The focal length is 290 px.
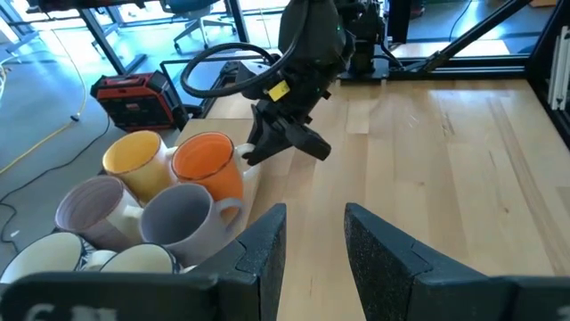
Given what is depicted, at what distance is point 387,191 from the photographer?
48.2 cm

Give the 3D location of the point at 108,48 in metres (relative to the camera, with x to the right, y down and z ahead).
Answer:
(-1.668, -1.067, 2.652)

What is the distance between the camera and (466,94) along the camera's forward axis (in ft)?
2.03

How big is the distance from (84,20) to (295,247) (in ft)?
9.55

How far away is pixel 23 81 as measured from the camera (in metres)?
3.05

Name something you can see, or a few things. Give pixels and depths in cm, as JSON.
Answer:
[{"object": "lavender mug", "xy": [183, 218], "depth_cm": 37.6}, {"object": "yellower mug", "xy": [134, 155], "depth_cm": 43.1}]

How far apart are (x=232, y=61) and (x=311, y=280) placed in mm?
637

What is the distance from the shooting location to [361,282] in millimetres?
87

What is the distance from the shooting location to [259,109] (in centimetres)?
39.9

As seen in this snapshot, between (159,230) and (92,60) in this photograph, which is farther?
(92,60)

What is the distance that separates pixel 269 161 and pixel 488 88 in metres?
0.50

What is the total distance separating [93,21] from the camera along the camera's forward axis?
243.8 centimetres

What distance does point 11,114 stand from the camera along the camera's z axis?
2616 mm

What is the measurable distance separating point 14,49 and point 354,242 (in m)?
4.95

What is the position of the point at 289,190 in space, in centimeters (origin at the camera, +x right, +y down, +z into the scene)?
(0.4, 4.8, 51.4)

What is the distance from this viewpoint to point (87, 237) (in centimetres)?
34.1

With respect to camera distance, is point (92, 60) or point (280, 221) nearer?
point (280, 221)

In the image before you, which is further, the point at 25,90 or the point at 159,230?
the point at 25,90
